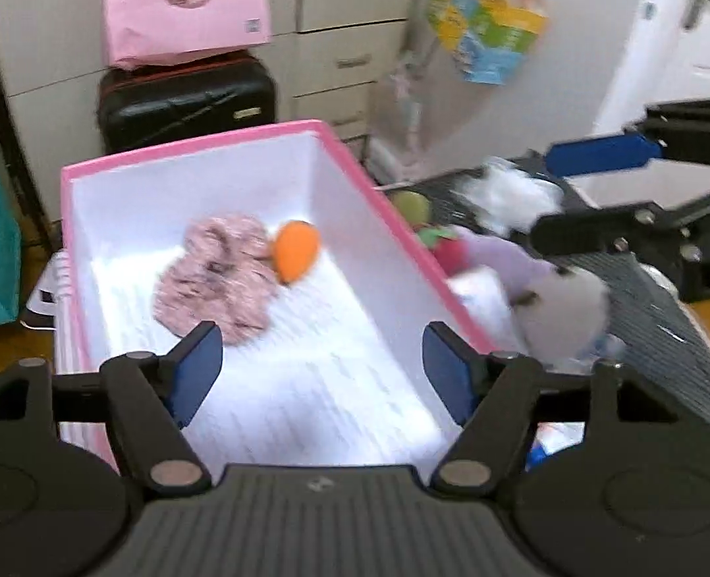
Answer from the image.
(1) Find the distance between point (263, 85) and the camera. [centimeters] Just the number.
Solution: 89
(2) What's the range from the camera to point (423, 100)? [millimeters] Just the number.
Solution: 1303
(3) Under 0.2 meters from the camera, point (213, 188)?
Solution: No
